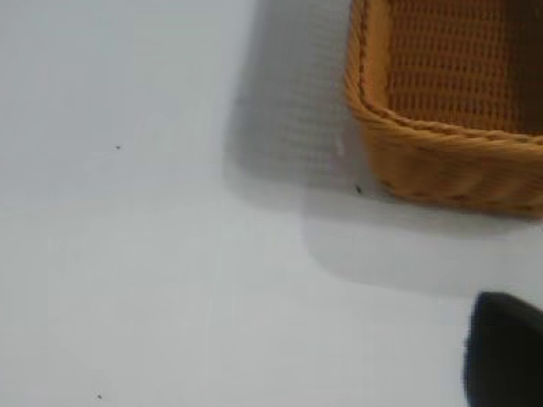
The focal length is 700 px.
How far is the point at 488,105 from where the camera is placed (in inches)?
19.41

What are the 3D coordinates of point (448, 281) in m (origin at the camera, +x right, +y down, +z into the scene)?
(0.101, 0.045, 0.409)

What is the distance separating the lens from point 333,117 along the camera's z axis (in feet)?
1.608

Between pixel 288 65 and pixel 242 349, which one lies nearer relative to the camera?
pixel 242 349

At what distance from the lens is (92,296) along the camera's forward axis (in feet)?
1.271

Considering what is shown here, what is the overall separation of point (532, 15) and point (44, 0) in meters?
0.380

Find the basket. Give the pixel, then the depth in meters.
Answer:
(493, 54), 0.520 meters

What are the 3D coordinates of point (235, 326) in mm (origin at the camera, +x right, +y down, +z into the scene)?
(-20, 67, 381)

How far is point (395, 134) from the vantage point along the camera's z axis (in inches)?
14.01

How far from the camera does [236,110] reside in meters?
0.489

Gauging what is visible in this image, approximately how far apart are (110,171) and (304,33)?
0.650 ft

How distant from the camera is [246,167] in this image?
0.456 meters

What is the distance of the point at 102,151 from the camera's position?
0.457 meters

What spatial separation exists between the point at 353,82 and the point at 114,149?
0.173m

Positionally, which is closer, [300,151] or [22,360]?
[22,360]

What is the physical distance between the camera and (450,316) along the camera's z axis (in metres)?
0.395

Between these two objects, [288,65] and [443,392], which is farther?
[288,65]

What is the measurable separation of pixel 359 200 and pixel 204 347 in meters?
0.140
